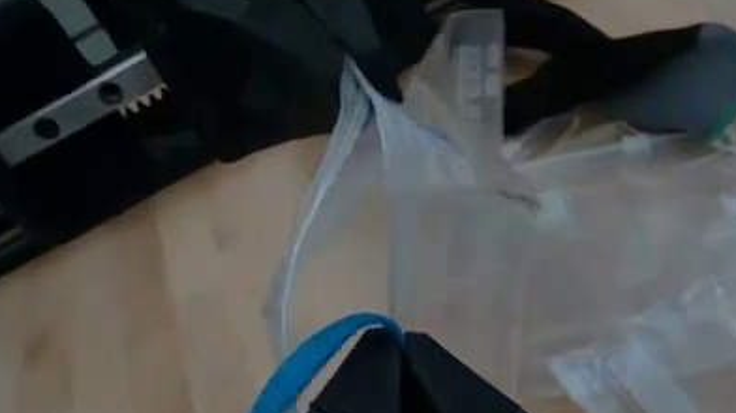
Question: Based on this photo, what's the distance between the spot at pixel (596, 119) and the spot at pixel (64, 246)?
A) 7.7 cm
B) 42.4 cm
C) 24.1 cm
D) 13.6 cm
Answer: B

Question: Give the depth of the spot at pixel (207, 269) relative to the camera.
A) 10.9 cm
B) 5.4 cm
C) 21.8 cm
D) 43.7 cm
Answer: D

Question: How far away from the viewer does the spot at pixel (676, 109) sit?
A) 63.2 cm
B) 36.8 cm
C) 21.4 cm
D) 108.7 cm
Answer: B

